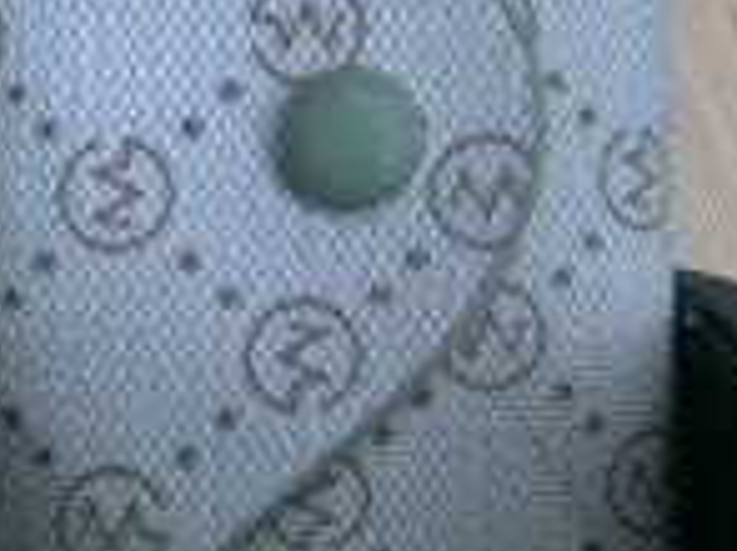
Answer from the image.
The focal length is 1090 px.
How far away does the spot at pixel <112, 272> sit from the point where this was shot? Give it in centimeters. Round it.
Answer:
approx. 8 cm
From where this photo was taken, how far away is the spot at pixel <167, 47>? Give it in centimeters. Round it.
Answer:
approx. 8 cm
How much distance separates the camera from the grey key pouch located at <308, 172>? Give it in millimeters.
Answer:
approx. 81 mm
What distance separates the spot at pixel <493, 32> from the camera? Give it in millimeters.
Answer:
approx. 84 mm
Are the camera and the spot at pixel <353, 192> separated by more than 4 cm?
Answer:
yes
